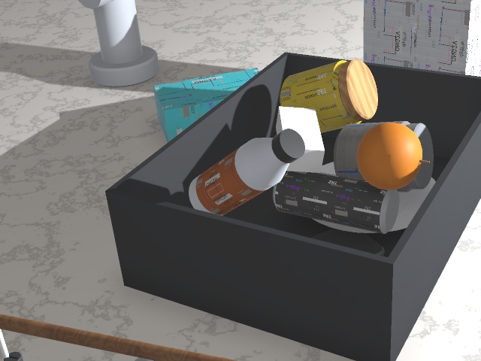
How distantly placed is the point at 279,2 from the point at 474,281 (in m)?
1.01

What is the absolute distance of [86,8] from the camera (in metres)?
1.70

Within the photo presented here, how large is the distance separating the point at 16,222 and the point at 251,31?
2.362 feet

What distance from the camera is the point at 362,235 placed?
0.83m

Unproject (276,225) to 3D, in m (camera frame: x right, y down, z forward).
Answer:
(0.042, 0.053, 0.873)

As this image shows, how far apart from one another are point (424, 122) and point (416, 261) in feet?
1.13

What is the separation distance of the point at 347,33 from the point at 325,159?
50.2 cm

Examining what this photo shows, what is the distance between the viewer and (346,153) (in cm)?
86.0

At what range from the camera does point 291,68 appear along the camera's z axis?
3.382 feet

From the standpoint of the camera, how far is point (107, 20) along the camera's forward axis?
1.25 metres

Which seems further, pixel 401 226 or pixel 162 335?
pixel 401 226

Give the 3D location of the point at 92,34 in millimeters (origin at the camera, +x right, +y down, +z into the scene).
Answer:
(-308, -302, 1538)

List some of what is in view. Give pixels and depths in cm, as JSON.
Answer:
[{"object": "bottle", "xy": [246, 172], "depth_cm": 71.3}, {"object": "jar", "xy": [334, 93], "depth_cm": 88.1}]

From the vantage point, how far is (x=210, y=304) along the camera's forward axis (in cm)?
74.4

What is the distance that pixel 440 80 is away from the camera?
0.93m

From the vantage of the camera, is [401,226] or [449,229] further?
[401,226]

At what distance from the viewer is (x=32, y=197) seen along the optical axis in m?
0.98

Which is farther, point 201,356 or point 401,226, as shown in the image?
point 401,226
